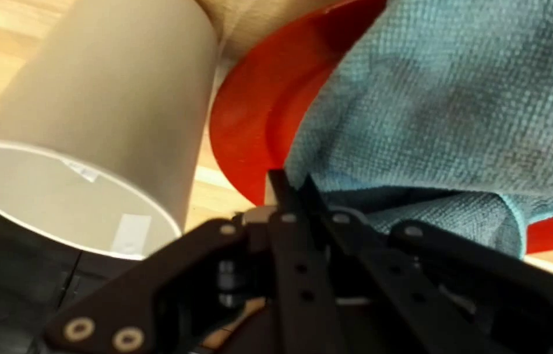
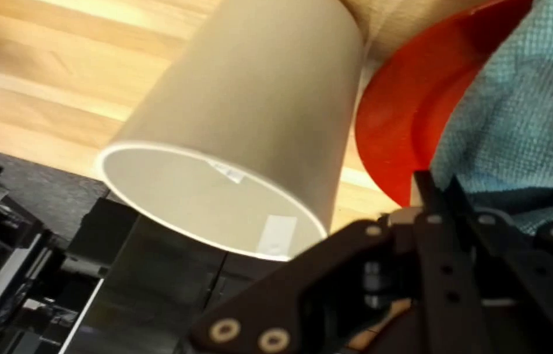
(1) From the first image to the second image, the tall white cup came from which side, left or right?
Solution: left
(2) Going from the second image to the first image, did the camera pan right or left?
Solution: right
